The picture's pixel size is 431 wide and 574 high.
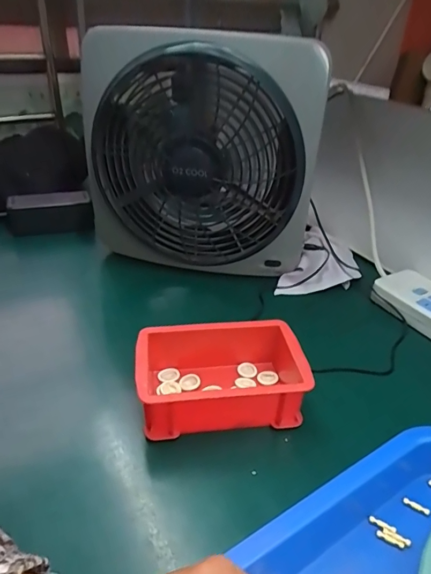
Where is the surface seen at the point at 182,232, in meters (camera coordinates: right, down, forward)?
(-0.046, -0.077, 0.597)

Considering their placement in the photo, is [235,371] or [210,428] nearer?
[210,428]

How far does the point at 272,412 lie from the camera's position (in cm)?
36.9

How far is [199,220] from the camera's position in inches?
23.00

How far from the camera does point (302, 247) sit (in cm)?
57.7

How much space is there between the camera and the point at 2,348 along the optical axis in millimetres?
829

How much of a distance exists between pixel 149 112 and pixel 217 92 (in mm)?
86

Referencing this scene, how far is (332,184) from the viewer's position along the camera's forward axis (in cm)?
68.5

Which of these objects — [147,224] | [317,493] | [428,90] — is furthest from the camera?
[428,90]

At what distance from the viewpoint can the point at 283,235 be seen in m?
0.559

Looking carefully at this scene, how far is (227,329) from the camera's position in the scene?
42.1 cm

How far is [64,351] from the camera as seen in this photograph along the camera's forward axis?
855 millimetres

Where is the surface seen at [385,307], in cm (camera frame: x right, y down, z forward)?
(22.1, 2.7, 55.1)

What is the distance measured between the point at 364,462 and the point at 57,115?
1820 millimetres

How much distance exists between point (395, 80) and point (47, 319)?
81.14 inches

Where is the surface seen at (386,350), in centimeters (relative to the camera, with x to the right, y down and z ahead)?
(19.5, 7.3, 48.3)

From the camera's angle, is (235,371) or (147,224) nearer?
(235,371)

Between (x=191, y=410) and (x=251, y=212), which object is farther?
(x=251, y=212)

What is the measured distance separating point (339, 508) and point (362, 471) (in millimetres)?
32

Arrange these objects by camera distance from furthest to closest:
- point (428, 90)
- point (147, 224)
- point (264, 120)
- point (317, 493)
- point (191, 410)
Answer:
point (428, 90)
point (147, 224)
point (264, 120)
point (191, 410)
point (317, 493)

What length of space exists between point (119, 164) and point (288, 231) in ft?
0.796

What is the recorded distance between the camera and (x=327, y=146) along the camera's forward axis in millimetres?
653

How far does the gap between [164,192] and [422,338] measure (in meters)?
0.365
